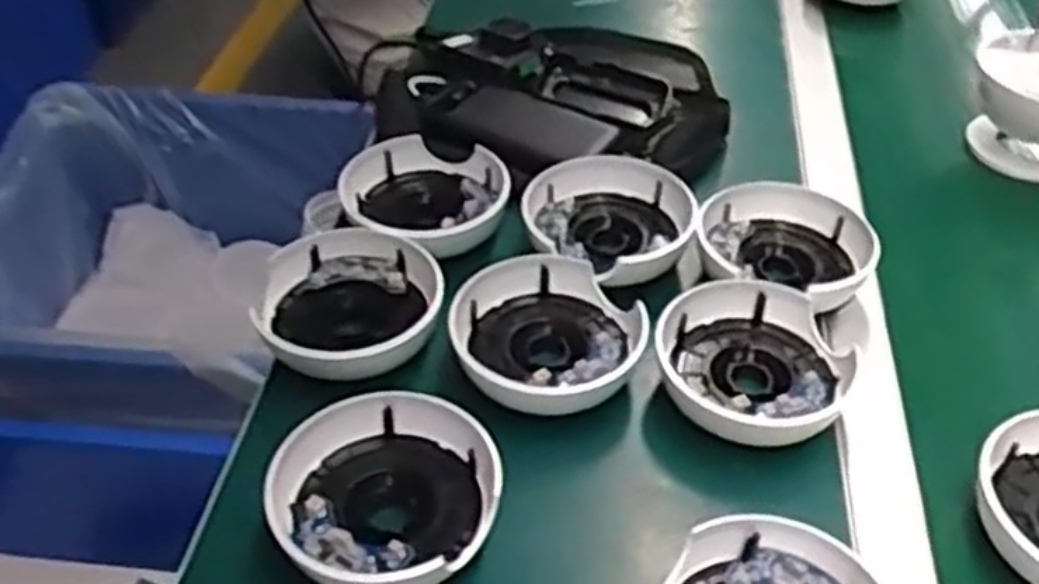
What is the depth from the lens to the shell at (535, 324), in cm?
62.0
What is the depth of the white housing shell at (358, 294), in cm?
63.3
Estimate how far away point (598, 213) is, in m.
0.69
